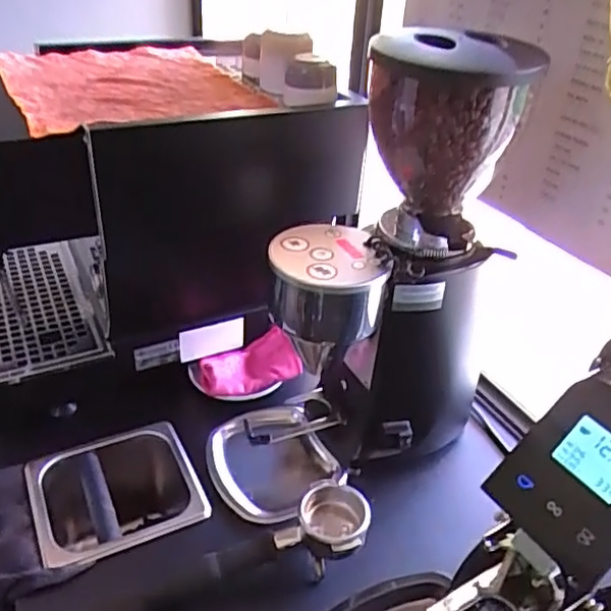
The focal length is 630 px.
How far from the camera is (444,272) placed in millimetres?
640

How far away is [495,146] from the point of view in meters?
0.58

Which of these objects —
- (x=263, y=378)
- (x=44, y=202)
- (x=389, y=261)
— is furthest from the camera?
(x=263, y=378)

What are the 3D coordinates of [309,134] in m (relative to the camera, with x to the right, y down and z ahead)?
(0.004, -0.204, 0.749)

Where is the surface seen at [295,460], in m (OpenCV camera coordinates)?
(-0.012, 0.199, 0.804)

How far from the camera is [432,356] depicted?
769mm

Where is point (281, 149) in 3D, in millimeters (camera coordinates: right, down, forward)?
(-29, -188, 756)

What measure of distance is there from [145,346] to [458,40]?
0.52 meters

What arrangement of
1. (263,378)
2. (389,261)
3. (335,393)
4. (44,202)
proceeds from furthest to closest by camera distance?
1. (263,378)
2. (335,393)
3. (44,202)
4. (389,261)

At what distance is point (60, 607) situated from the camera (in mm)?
603

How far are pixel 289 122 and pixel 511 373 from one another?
0.43 metres

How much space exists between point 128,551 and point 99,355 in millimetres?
246

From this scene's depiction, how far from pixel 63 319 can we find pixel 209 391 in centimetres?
21.2

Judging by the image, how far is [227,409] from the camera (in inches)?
32.92

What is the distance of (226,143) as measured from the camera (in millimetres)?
725

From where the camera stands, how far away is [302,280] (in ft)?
1.90

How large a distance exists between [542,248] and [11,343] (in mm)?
626

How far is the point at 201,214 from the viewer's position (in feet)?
2.82

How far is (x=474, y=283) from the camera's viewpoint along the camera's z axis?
711 millimetres

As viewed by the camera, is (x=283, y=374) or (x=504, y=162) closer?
(x=504, y=162)

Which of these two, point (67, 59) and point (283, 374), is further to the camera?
point (283, 374)

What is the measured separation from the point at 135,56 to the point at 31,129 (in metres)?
0.29

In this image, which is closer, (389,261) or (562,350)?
(389,261)
